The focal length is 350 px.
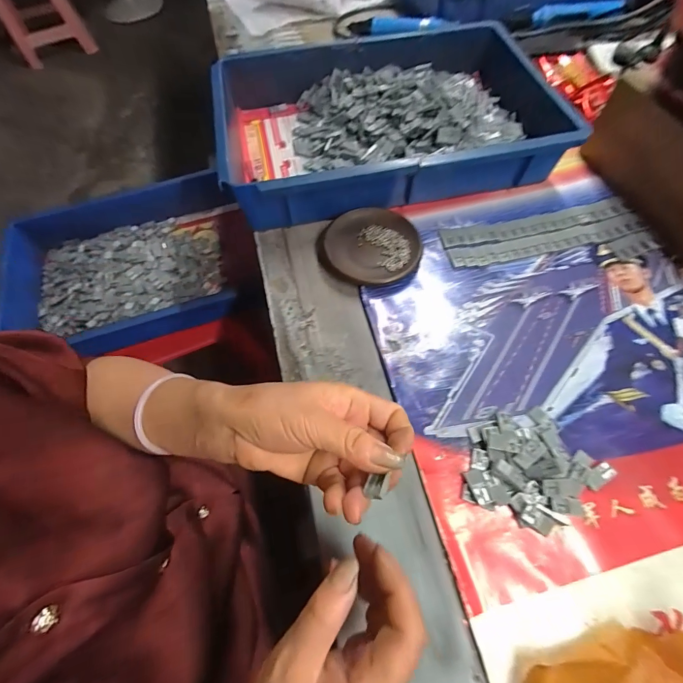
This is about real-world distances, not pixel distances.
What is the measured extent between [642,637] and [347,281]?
0.378 m

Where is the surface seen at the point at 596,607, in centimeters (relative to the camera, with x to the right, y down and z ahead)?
(19.3, 20.1, 26.6)

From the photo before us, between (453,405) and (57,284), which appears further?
(57,284)

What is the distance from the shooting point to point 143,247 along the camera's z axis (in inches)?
25.28

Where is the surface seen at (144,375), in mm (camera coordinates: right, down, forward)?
(-179, 31, 324)

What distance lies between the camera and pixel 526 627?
26.3cm

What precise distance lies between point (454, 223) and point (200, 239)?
0.469 m

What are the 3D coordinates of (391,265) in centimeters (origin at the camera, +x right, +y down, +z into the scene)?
(5.9, -9.0, 40.5)

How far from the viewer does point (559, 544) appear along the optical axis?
0.931 feet

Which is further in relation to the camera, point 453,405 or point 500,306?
point 500,306

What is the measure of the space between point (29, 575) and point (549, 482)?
0.360 m

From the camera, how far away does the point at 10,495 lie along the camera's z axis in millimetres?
214

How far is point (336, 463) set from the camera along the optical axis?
24.0 centimetres

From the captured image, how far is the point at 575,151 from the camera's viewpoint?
0.490m

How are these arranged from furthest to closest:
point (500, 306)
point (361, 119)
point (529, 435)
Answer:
point (361, 119) > point (500, 306) > point (529, 435)

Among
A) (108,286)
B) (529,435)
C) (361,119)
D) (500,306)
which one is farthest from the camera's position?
(108,286)

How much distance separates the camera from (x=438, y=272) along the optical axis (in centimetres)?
40.9

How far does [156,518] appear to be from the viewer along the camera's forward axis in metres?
0.279

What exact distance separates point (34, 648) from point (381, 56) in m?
0.722

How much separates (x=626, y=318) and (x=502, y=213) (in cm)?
18.8

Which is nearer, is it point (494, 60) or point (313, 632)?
point (313, 632)

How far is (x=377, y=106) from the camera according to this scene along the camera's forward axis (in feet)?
1.640

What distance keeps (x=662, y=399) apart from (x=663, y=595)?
0.167m
